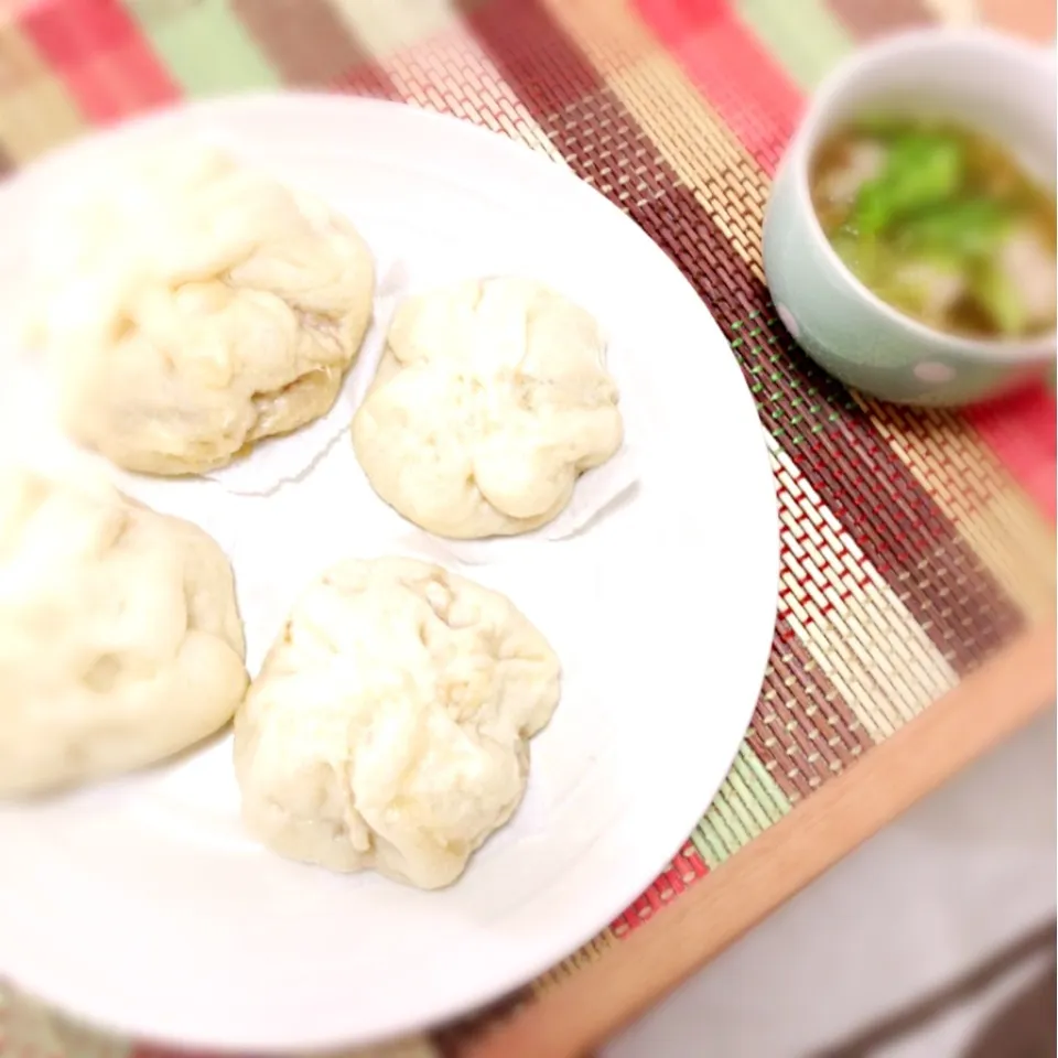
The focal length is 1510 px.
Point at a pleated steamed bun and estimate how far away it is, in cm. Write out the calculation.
Position in the image: (193, 309)
Edge pixels: (28, 328), (371, 289)
Size in the image = √((371 − 28)² + (328 − 289)²) = 345 px
Actual size ≈ 9.0 cm
Depth = focal length × actual size / size in the image = 1510 × 9.0 / 345 = 39.4 cm
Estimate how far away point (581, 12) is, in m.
0.464
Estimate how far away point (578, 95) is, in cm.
45.2
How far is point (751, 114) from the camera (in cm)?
45.7
